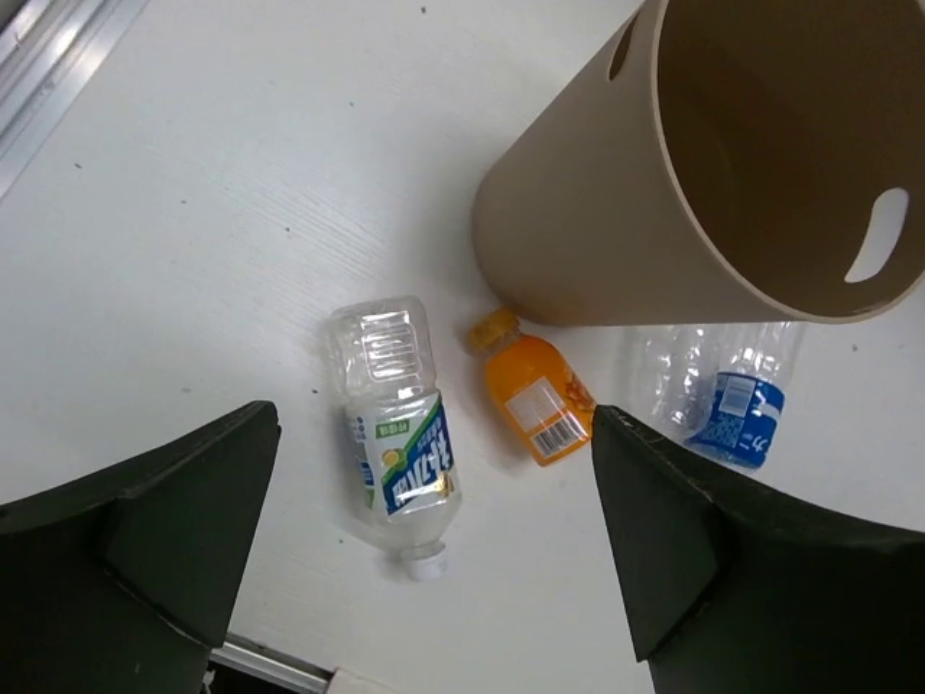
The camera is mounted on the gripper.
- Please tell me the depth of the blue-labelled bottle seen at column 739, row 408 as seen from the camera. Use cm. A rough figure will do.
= 48
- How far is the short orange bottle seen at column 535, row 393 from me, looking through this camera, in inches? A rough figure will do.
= 16
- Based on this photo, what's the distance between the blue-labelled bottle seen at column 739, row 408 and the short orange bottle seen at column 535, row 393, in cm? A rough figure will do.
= 20
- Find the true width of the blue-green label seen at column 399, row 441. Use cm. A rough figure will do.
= 6
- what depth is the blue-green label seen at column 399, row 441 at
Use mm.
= 370
